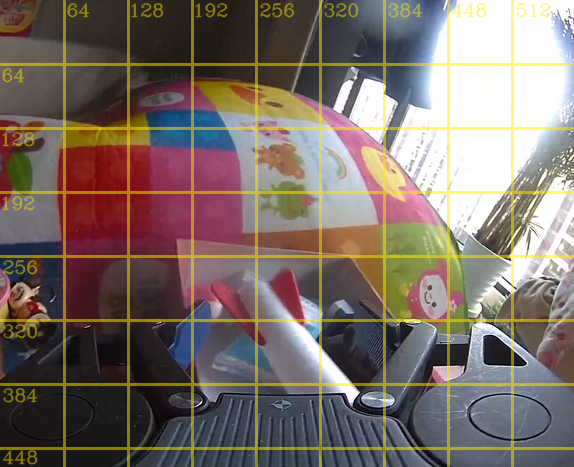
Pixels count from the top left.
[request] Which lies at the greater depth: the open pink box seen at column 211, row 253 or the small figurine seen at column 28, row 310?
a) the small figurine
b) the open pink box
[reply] b
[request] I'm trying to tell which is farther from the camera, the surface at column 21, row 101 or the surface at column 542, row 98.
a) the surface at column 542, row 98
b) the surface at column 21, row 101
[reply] a
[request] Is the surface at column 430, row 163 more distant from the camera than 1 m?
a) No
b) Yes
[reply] b
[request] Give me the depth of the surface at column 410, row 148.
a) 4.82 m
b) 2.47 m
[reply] b
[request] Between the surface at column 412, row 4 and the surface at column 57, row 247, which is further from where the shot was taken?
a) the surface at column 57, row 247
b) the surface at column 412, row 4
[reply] b
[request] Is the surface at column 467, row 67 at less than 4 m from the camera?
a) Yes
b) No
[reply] a
